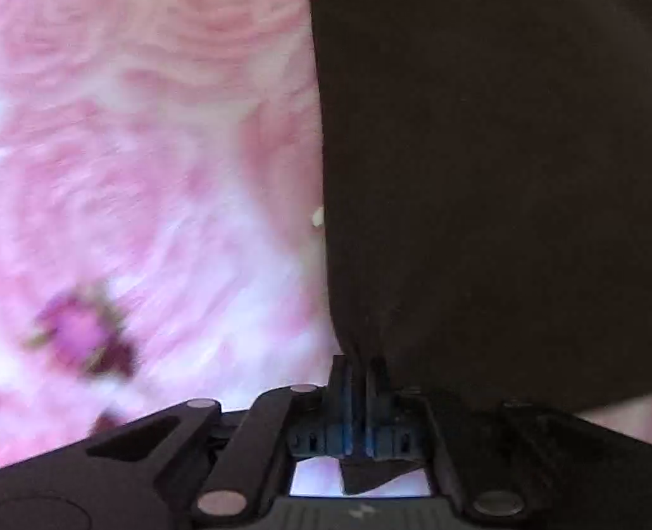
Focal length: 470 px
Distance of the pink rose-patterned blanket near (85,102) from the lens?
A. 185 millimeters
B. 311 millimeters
A
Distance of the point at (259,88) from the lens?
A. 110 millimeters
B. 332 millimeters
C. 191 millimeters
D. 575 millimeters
C
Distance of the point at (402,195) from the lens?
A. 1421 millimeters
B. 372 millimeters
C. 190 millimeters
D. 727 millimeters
C
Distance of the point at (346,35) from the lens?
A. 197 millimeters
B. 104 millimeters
A
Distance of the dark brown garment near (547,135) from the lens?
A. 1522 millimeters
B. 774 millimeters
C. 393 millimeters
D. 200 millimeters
D
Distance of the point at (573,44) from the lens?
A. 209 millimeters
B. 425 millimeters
A
